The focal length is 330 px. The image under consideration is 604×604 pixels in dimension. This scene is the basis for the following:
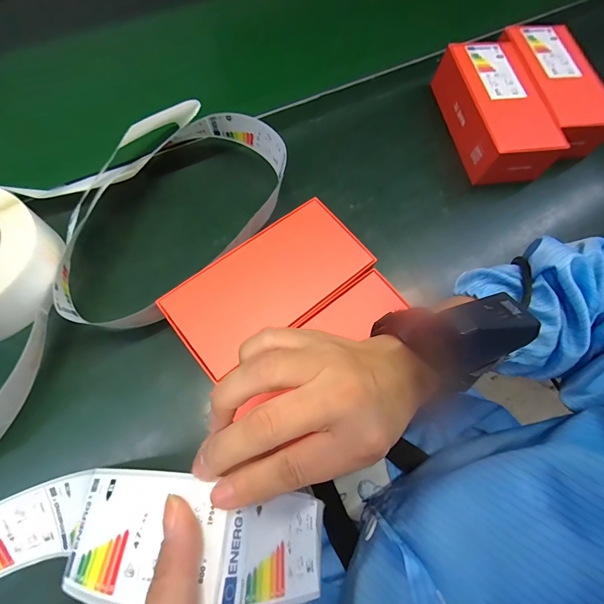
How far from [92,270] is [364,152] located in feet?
1.140

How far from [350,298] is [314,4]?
2.497 feet

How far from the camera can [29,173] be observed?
212.4 cm

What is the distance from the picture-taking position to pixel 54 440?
0.295 meters

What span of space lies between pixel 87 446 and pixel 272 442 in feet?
0.803

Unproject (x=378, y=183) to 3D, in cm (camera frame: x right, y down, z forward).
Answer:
(9.4, -14.7, 41.0)

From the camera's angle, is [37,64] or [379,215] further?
[37,64]

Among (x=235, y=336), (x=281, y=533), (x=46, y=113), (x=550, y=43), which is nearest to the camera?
(x=281, y=533)

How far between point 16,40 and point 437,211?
2.263 metres

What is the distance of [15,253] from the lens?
0.943ft

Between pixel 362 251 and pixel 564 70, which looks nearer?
pixel 362 251

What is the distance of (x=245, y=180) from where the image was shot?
402mm

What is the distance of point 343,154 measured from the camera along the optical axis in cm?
42.7

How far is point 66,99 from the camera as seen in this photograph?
1897mm

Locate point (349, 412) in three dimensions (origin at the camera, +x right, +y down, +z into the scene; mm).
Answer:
(21, 50, 150)

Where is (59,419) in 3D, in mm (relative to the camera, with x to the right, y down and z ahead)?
(-219, 106, 300)

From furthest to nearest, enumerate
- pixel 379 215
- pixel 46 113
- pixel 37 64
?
pixel 46 113 > pixel 37 64 > pixel 379 215

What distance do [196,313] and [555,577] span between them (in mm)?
279

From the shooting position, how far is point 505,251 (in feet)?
1.301

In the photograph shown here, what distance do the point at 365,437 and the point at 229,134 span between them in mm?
374

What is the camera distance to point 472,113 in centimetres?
40.2

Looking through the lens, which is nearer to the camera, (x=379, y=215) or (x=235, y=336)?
(x=235, y=336)

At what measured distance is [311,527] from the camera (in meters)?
0.221
